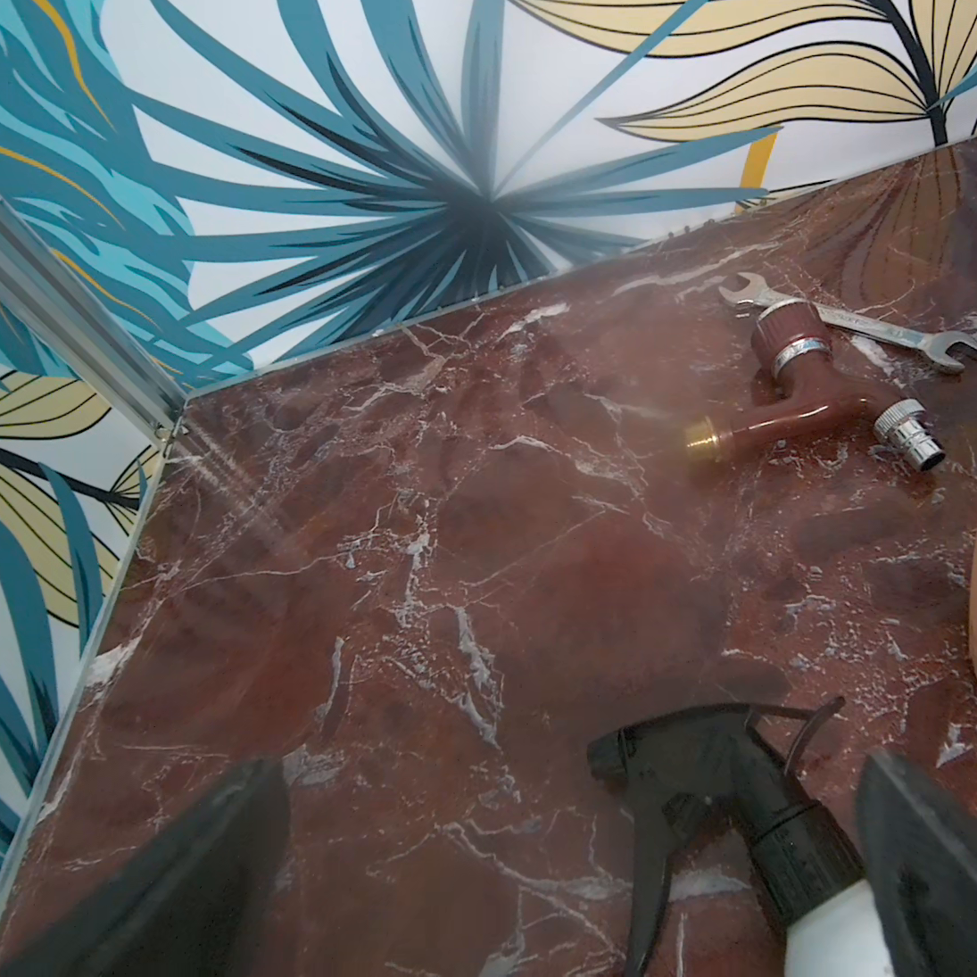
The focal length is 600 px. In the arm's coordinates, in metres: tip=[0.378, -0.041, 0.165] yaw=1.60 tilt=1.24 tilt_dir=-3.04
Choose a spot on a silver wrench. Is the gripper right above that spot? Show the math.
Silver wrench: at (892, 334)
Where the gripper would land: (656, 916)
Offset right in the picture ≈ 0.159 m
Offset up in the picture ≈ 0.241 m
Picture right, in the arm's axes = (cos(yaw), sin(yaw)) = (cos(1.60), sin(1.60)) = (-0.029, 1.000)
Picture up, in the arm's axes = (-sin(yaw), cos(yaw)) = (-1.000, -0.029)
Move = offset right * picture right + offset up * picture up = 0.159 * (-0.029, 1.000) + 0.241 * (-1.000, -0.029) = (-0.246, 0.152) m
Target = tip + move = (0.378, -0.041) + (-0.246, 0.152) = (0.132, 0.111) m
Distance to move = sqrt((-0.246)^2 + 0.152^2) = 0.289 m
Lined up (within 0.02 m)? 0.289 >= 0.02, so no
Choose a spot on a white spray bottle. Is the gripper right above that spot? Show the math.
White spray bottle: at (824, 925)
Where the gripper would land: (656, 916)
Offset right in the picture ≈ 0.049 m
Offset up in the picture ≈ -0.006 m
Picture right, in the arm's axes = (cos(yaw), sin(yaw)) = (cos(1.60), sin(1.60)) = (-0.029, 1.000)
Picture up, in the arm's axes = (-sin(yaw), cos(yaw)) = (-1.000, -0.029)
Move = offset right * picture right + offset up * picture up = 0.049 * (-0.029, 1.000) + (-0.006) * (-1.000, -0.029) = (0.005, 0.049) m
Target = tip + move = (0.378, -0.041) + (0.005, 0.049) = (0.383, 0.008) m
Distance to move = sqrt(0.005^2 + 0.049^2) = 0.049 m
Lined up (within 0.02 m)? 0.049 >= 0.02, so no
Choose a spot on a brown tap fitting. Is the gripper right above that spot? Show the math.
Brown tap fitting: at (792, 410)
Where the gripper would land: (656, 916)
Offset right in the picture ≈ 0.089 m
Offset up in the picture ≈ 0.186 m
Picture right, in the arm's axes = (cos(yaw), sin(yaw)) = (cos(1.60), sin(1.60)) = (-0.029, 1.000)
Picture up, in the arm's axes = (-sin(yaw), cos(yaw)) = (-1.000, -0.029)
Move = offset right * picture right + offset up * picture up = 0.089 * (-0.029, 1.000) + 0.186 * (-1.000, -0.029) = (-0.189, 0.084) m
Target = tip + move = (0.378, -0.041) + (-0.189, 0.084) = (0.189, 0.043) m
Distance to move = sqrt((-0.189)^2 + 0.084^2) = 0.207 m
Lined up (within 0.02 m)? 0.207 >= 0.02, so no
